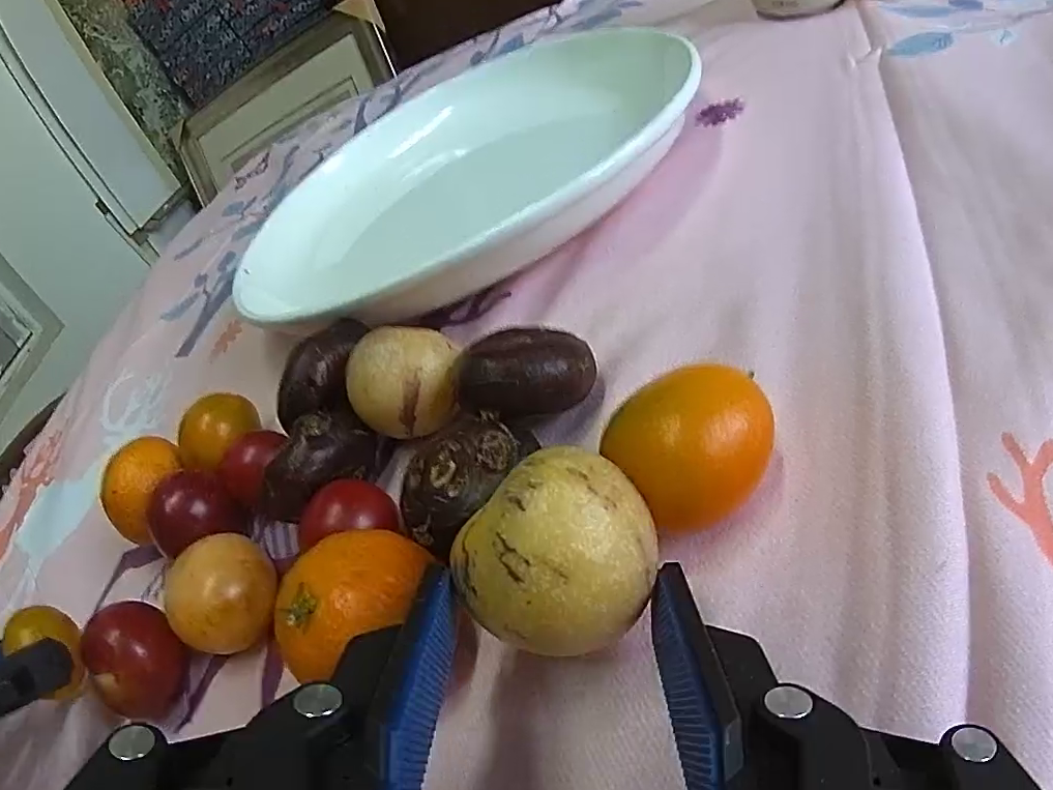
Tearing strips off a print of this image starting at its top, which of the orange fruit @ (693, 436) or the tan round fruit @ (554, 562) is torn away first?
the orange fruit
Looking from the bottom of the picture upward, is the tan round fruit @ (554, 562) seen later than the orange fruit @ (693, 436)?
no
